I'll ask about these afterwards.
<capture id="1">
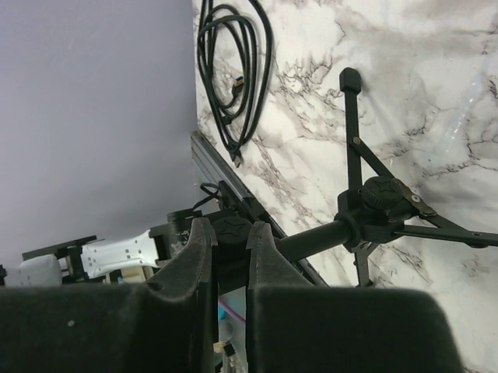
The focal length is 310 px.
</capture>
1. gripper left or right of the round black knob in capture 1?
Left
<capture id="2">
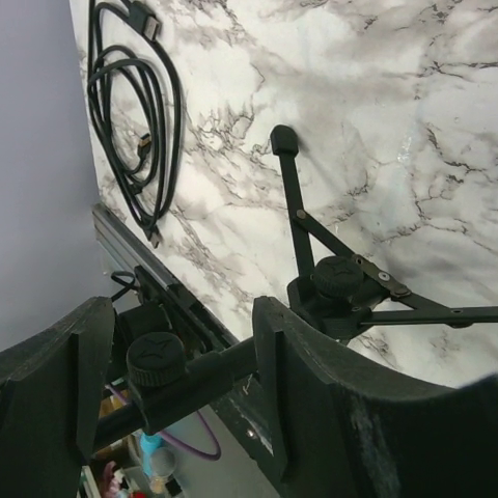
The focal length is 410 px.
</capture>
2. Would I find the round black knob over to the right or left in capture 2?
Left
